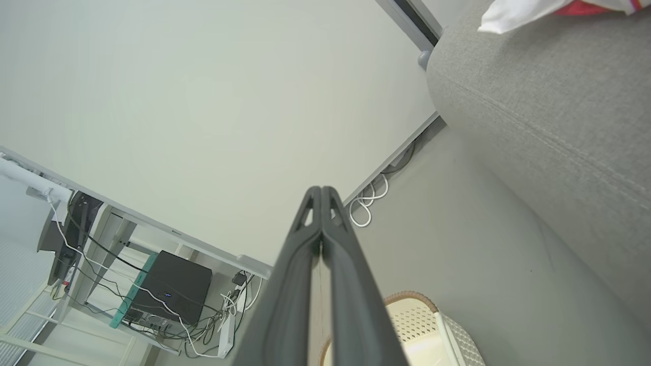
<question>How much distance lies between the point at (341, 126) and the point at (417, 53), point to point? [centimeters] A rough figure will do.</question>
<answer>approximately 28cm</answer>
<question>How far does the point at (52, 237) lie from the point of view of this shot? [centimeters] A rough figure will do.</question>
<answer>approximately 85cm</answer>
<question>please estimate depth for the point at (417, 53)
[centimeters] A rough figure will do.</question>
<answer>approximately 66cm</answer>
